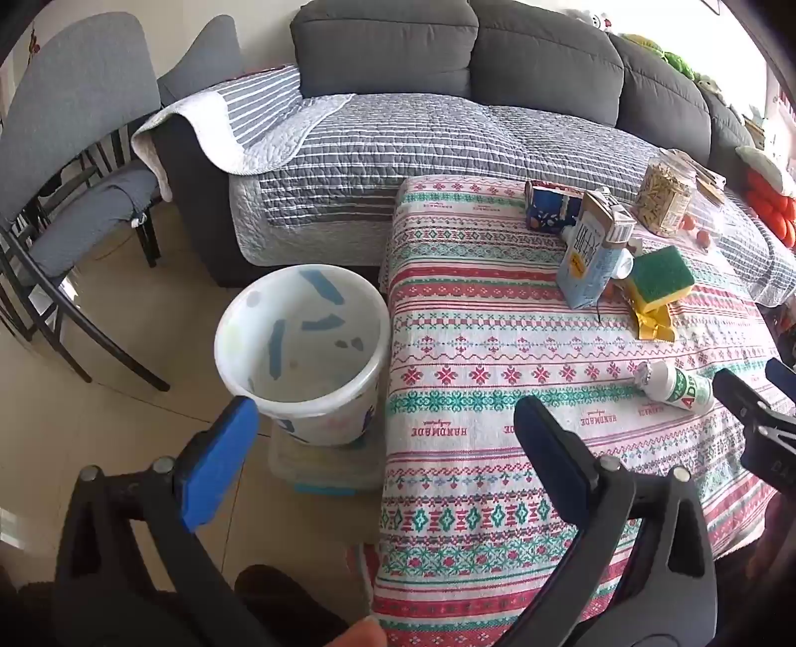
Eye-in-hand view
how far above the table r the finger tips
0.096 metres

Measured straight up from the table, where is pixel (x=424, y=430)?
0.000 metres

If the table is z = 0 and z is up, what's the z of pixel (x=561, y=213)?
0.036 metres

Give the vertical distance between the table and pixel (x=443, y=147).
0.046 metres

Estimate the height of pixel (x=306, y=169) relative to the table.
0.015 metres

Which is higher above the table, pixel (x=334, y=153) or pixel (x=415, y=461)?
pixel (x=334, y=153)

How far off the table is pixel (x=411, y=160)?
0.026 metres

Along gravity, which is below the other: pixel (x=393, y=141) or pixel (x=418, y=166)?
pixel (x=418, y=166)

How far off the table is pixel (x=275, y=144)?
0.060 metres

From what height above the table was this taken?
0.218 metres

